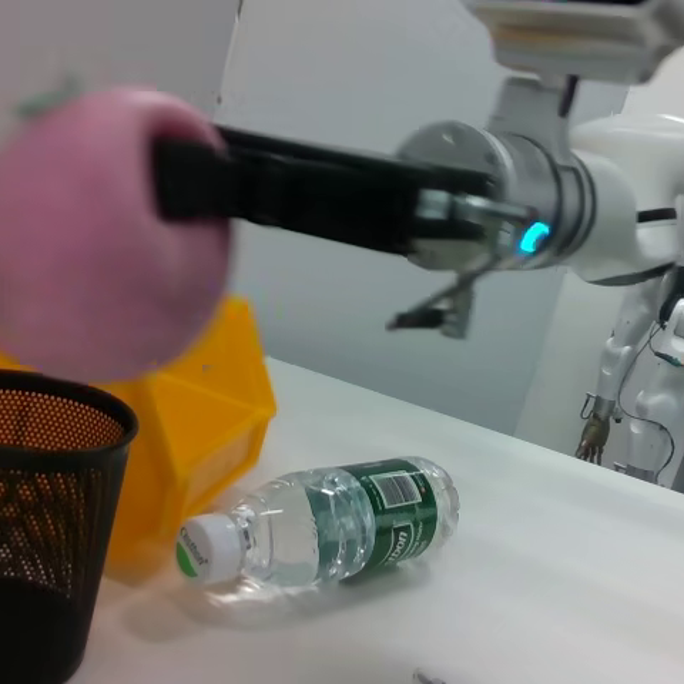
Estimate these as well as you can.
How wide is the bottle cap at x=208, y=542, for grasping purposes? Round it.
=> 3 cm
